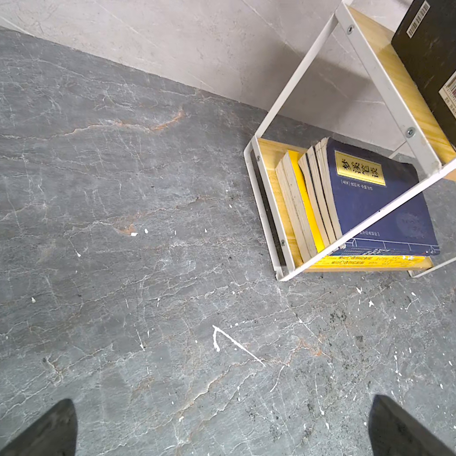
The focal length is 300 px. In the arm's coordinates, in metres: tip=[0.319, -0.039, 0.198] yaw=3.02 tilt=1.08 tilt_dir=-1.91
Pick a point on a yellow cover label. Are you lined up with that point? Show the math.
Yellow cover label: pixel (352, 167)
Going straight down, the gripper lands at: (134, 442)
Offset right in the image ≈ 0.208 m
Offset up in the image ≈ 0.274 m
Image right, in the arm's axes = (cos(yaw), sin(yaw)) = (cos(3.02), sin(3.02)) = (-0.993, 0.121)
Image up, in the arm's axes = (-sin(yaw), cos(yaw)) = (-0.121, -0.993)
Move = offset right * image right + offset up * image up = 0.208 * (-0.993, 0.121) + 0.274 * (-0.121, -0.993) = (-0.240, -0.247) m
New position = tip + move = (0.319, -0.039) + (-0.240, -0.247) = (0.079, -0.286) m
Length of the move = sqrt((-0.240)^2 + (-0.247)^2) = 0.344 m
Lined up (within 0.02 m)? 0.344 >= 0.02, so no
